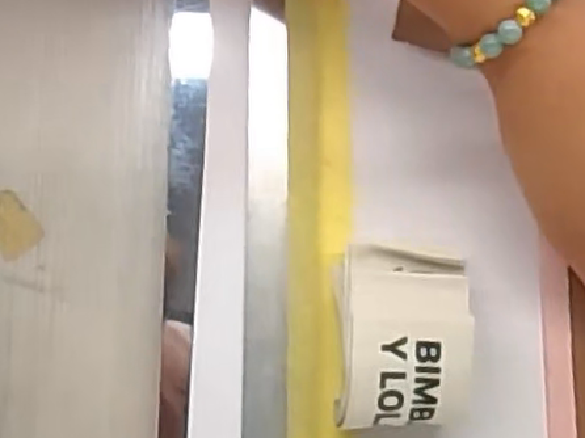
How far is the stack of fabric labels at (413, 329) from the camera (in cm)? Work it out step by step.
Edge pixels: (402, 249), (402, 430)
True size ≈ 6.3 cm
Apparent size = 430 - 249 = 181 px
Focal length ≈ 850 px
Distance from the camera = focal length * true size / apparent size = 850 * 6.3 / 181 = 29.6 cm
